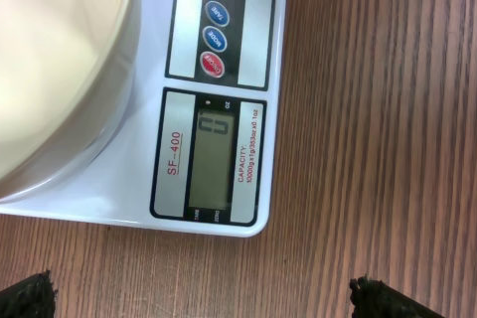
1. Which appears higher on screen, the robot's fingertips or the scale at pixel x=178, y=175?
the scale at pixel x=178, y=175
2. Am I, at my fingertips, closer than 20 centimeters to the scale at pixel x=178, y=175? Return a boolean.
true
